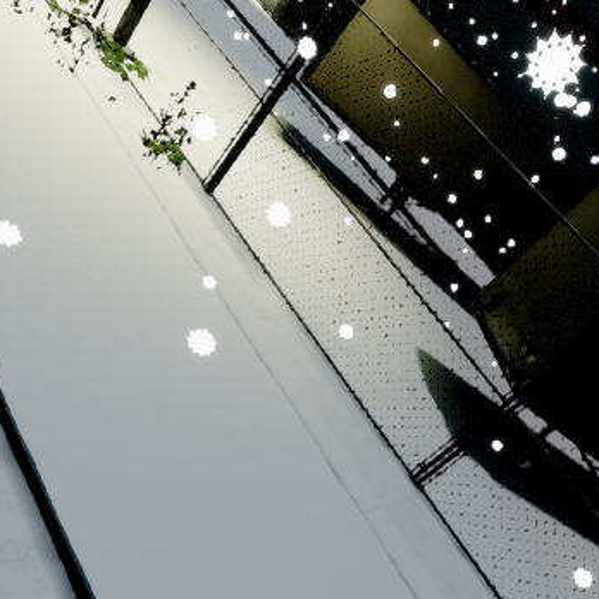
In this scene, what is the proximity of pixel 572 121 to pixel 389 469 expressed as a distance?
2017 centimetres

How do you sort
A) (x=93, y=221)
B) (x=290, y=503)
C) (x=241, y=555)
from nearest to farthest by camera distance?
(x=241, y=555) → (x=290, y=503) → (x=93, y=221)

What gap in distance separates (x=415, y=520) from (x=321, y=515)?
160cm

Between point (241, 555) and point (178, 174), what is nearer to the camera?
point (241, 555)

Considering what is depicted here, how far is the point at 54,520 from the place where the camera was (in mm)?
3030

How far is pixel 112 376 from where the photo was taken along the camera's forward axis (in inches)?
161

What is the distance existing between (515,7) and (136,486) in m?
25.6

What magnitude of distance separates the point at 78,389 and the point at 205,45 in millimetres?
13940

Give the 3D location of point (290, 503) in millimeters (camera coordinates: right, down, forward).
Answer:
(-74, 1618, 4194)

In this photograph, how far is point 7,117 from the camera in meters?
5.87

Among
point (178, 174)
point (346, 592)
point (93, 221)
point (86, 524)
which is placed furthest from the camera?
point (178, 174)

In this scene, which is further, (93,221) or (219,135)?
(219,135)

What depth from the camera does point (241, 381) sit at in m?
5.03

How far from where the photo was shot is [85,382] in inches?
152

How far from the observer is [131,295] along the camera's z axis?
195 inches

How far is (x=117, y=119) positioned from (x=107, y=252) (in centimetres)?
294

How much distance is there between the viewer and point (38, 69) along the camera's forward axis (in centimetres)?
713

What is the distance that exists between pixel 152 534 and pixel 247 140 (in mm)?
5733

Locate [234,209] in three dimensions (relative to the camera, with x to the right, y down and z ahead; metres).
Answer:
(-0.90, -1.25, 8.46)

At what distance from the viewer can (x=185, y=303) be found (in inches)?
212

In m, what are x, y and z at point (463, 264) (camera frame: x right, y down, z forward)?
(5.43, -1.09, 17.94)

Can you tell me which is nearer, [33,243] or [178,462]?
[178,462]

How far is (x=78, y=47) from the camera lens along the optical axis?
901 cm
